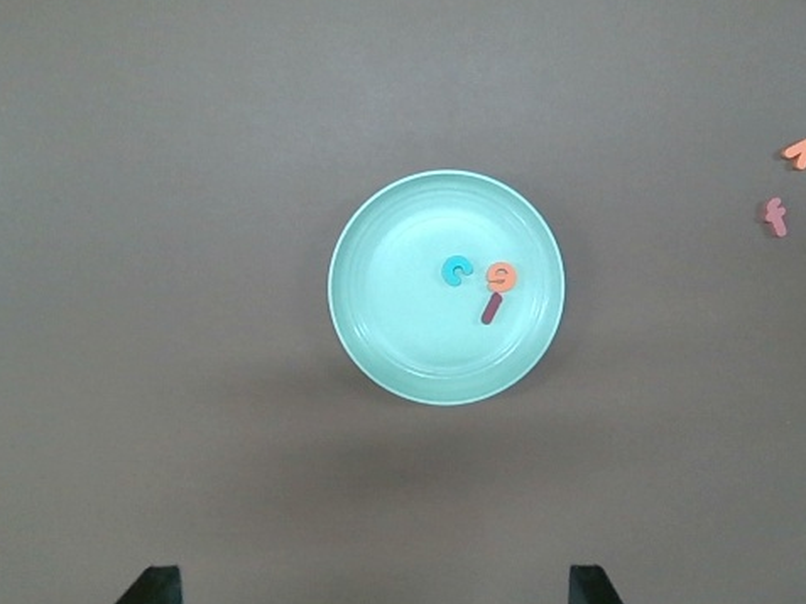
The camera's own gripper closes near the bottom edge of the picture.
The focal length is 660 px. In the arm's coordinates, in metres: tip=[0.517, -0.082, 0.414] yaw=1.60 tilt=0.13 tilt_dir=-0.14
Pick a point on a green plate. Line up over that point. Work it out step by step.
Green plate: at (381, 342)
Where the gripper would land: (417, 302)
Offset right in the picture ≈ -0.033 m
Offset up in the picture ≈ -0.034 m
Picture right, in the arm's axes = (cos(yaw), sin(yaw)) = (cos(1.60), sin(1.60)) = (-0.029, 1.000)
Picture up, in the arm's axes = (-sin(yaw), cos(yaw)) = (-1.000, -0.029)
Move = offset right × picture right + offset up × picture up = -0.033 × (-0.029, 1.000) + (-0.034) × (-1.000, -0.029) = (0.035, -0.032) m
New position = tip + move = (0.517, -0.082) + (0.035, -0.032) = (0.552, -0.114) m
Length of the move = √(0.035² + (-0.032)²) = 0.047 m
Already lined up (within 0.02 m)? 0.047 ≥ 0.02, so no
